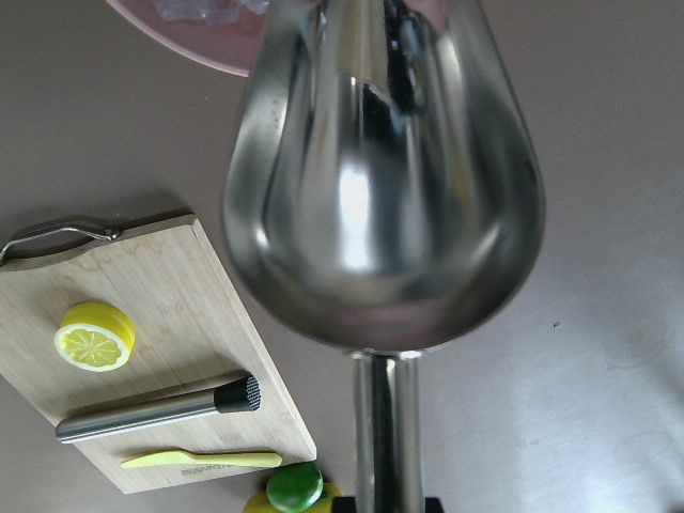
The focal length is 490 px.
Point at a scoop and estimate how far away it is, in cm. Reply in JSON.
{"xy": [383, 197], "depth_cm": 11.1}
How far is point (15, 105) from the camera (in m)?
0.33
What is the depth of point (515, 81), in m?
0.33
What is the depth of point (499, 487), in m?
0.64
